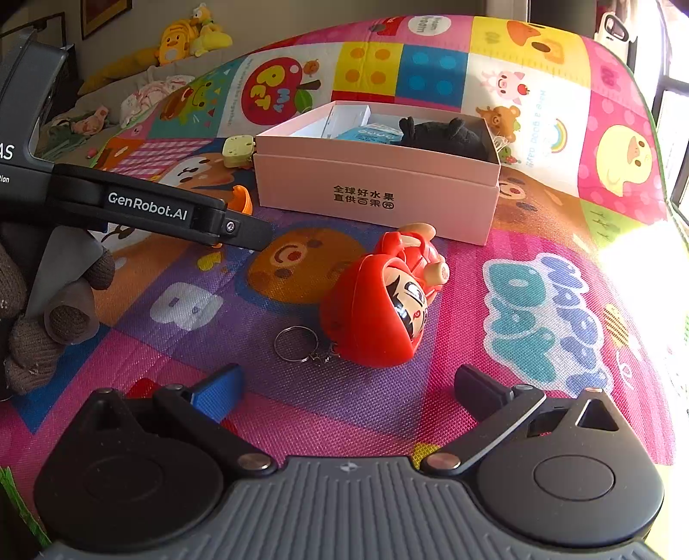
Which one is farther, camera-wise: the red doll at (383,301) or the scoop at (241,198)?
the scoop
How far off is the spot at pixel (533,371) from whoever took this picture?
around 14.8 centimetres
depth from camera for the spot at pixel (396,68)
around 39.2 centimetres
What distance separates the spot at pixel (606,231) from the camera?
around 32.3 centimetres
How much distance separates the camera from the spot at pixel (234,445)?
around 6.1 centimetres
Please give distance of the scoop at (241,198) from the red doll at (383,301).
around 14.1 centimetres
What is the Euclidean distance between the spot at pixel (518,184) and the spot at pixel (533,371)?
around 27.0 centimetres
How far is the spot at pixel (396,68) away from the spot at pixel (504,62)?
around 16.5 centimetres
